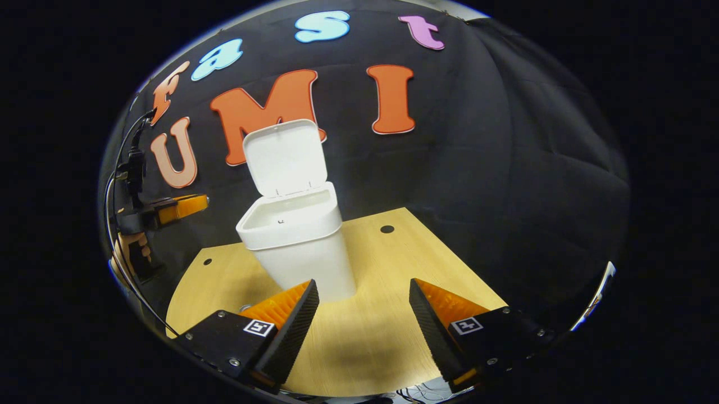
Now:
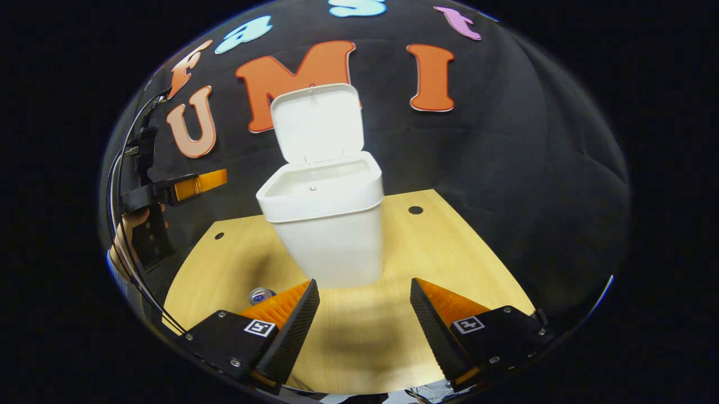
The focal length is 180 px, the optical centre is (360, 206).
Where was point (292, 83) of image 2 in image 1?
[262, 117]
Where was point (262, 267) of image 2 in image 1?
[248, 288]
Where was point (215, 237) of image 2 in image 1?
[204, 262]
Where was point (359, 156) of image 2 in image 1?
[324, 186]
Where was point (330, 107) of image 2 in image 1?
[294, 142]
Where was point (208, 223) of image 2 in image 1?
[196, 250]
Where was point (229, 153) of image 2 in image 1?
[210, 184]
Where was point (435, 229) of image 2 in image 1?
[406, 245]
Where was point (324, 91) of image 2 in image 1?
[288, 128]
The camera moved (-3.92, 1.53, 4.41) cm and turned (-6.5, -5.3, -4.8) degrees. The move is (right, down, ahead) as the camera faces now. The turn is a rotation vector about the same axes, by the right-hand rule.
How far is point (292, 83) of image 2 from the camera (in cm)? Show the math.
Same point in image 1: (262, 117)
Lens distortion: too large to triangulate
Depth: about 35.7 cm
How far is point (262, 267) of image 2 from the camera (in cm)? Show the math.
Same point in image 1: (248, 288)
Lens distortion: too large to triangulate
Depth: about 45.2 cm
